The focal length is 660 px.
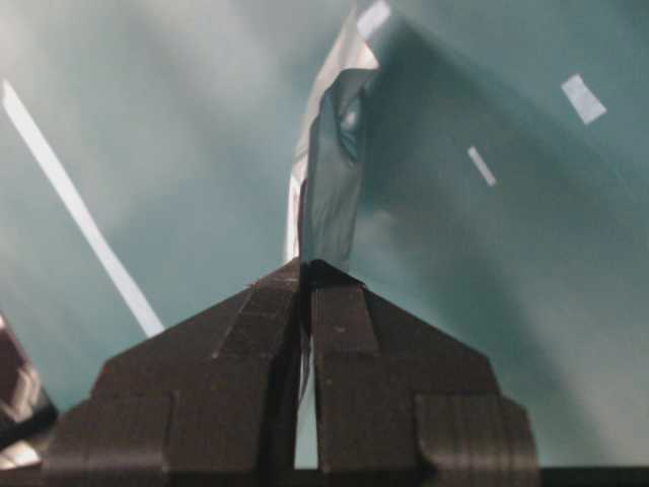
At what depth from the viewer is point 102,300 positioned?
0.405 meters

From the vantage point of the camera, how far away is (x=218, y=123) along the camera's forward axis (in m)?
0.340

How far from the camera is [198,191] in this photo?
1.164ft

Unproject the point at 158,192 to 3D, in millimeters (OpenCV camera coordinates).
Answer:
(-90, -34, 367)

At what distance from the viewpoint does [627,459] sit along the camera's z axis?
279 millimetres

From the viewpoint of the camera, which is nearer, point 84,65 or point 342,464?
point 342,464

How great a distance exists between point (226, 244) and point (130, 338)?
0.324 feet

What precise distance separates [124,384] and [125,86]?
1.026ft

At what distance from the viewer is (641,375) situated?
10.59 inches

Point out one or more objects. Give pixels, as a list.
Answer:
- foil (331, 171)

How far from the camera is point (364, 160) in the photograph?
30.6cm

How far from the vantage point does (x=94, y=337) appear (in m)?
0.415

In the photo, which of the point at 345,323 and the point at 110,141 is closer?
the point at 345,323

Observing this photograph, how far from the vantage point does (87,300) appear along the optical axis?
41.1cm

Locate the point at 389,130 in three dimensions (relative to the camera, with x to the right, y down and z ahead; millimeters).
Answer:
(31, -55, 297)

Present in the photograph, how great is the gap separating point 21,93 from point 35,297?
0.428 ft

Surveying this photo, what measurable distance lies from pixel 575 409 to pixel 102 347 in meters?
0.278

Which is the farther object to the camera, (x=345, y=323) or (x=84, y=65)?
(x=84, y=65)
